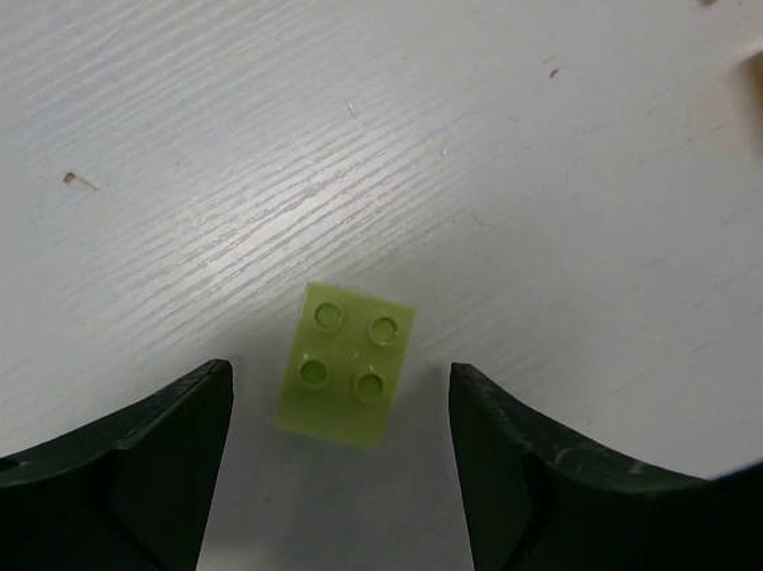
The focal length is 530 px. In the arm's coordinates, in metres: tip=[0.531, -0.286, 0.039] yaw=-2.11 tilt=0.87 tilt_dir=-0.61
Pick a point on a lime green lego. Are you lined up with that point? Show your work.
Lime green lego: at (344, 369)
Spot straight below the gripper: (337, 374)
Offset right in the image ≈ 0.003 m
Offset up in the image ≈ 0.002 m
Image right, in the arm's axes = (cos(yaw), sin(yaw)) = (cos(-2.11), sin(-2.11)) = (-0.513, -0.858)
Image up, in the arm's axes = (-sin(yaw), cos(yaw)) = (0.858, -0.513)
Move = offset right × image right + offset up × image up = 0.003 × (-0.513, -0.858) + 0.002 × (0.858, -0.513) = (0.000, -0.004) m
New position = tip + move = (0.531, -0.286) + (0.000, -0.004) = (0.531, -0.290) m
Length of the move = √(0.000² + (-0.004)²) = 0.004 m
Lined up (within 0.02 m)? 0.004 < 0.02, so yes
